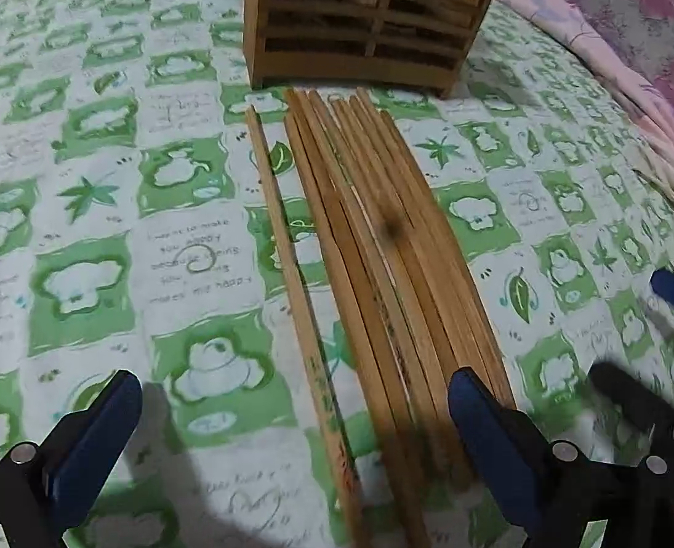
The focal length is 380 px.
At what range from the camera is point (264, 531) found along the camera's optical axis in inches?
3.86

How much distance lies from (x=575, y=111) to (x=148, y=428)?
16.66 inches

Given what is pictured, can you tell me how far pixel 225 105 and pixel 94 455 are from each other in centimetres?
18.0

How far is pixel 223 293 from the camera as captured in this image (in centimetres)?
13.4

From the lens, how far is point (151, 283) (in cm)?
12.8

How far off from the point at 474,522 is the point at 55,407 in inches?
6.12

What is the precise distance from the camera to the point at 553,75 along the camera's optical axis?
340 mm

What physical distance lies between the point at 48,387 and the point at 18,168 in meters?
0.12

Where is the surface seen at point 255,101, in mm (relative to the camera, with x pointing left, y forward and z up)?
(44, 193, 96)

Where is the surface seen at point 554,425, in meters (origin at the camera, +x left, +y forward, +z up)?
(-0.099, 0.140, -0.067)

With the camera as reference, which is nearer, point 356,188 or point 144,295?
point 144,295

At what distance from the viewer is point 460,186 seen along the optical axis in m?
0.20

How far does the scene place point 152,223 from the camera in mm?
140

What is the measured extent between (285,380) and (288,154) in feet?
0.35

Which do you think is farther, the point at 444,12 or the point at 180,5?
the point at 180,5

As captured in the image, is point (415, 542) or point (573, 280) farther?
point (573, 280)

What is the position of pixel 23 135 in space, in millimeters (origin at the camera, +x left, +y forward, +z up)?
(170, 144, 77)

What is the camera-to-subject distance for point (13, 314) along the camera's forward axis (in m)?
0.10

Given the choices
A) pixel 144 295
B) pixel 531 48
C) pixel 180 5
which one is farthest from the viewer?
pixel 531 48

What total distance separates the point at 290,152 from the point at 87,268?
0.11 m

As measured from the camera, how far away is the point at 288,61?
0.19m

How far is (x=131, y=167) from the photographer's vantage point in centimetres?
15.2

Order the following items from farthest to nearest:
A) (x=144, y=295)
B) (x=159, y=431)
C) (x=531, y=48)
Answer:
(x=531, y=48)
(x=144, y=295)
(x=159, y=431)
